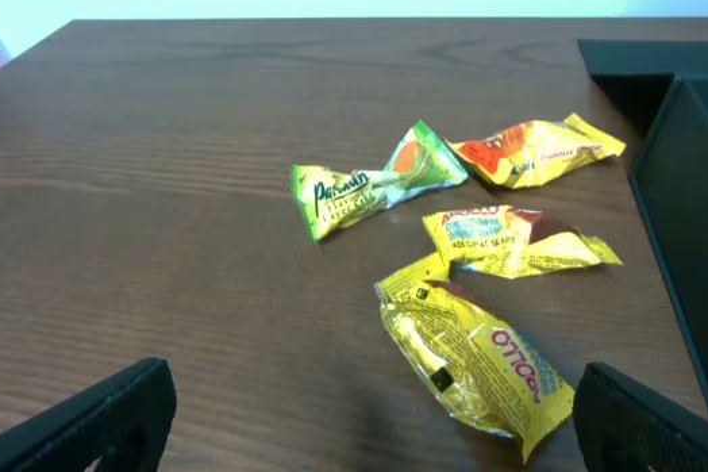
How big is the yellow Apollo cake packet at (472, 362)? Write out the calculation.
True size ~ 10.4 cm
Edge pixels: (387, 278), (546, 435)
Apparent size = sqrt((546 - 387)**2 + (435 - 278)**2) = 223 px
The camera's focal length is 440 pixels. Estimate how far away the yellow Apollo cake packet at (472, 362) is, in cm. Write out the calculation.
Depth = focal length * true size / apparent size = 440 * 10.4 / 223 = 20.5 cm
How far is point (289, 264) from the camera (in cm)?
29.0
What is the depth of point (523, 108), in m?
0.399
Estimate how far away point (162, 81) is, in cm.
47.8
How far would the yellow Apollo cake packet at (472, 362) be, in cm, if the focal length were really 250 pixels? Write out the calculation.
Depth = focal length * true size / apparent size = 250 * 10.4 / 223 = 11.7 cm
